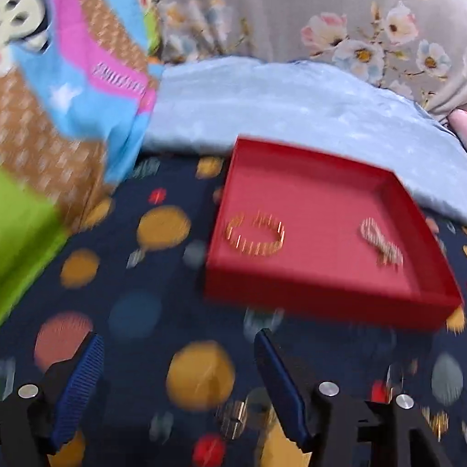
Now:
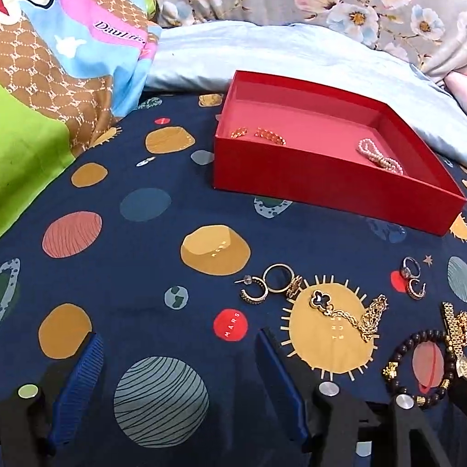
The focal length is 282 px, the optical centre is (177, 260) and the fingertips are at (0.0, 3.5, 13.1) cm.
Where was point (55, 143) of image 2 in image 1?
[45, 225]
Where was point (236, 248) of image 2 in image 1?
[220, 377]
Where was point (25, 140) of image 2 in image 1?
[13, 227]
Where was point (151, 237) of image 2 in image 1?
[139, 358]
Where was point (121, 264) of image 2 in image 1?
[110, 386]
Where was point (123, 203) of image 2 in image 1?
[113, 313]
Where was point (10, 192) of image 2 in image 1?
[1, 283]
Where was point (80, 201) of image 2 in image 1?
[70, 302]
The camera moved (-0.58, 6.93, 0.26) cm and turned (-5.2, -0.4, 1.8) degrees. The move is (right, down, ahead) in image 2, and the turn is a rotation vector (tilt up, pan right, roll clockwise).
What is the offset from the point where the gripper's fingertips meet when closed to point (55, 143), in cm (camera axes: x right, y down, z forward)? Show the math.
Match in image 1: (45, 225)
Lens distortion: too large to triangulate
Depth ≈ 25.4 cm
Right of the camera ≈ -12.6 cm
Down from the camera ≈ -12.1 cm
From the fingertips = (right, down, depth) - fingertips = (-12.6, -12.1, 25.4) - (0.0, 3.5, 13.1) = (-12.6, -15.6, 12.3) cm
Is that point where the fingertips would close? no
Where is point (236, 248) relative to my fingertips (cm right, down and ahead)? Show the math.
Match in image 1: (220, 377)
Lens distortion: too large to triangulate
Depth ≈ 18.7 cm
Right of the camera = (x - centre x) * depth / focal length = (236 - 177) * 18.7 / 282 = 3.9 cm
Down from the camera = (y - centre y) * depth / focal length = (248 - 260) * 18.7 / 282 = -0.8 cm
From the fingertips = (right, down, depth) - fingertips = (3.9, -0.8, 18.7) - (0.0, 3.5, 13.1) = (3.9, -4.3, 5.6) cm
Is that point where the fingertips would close? no
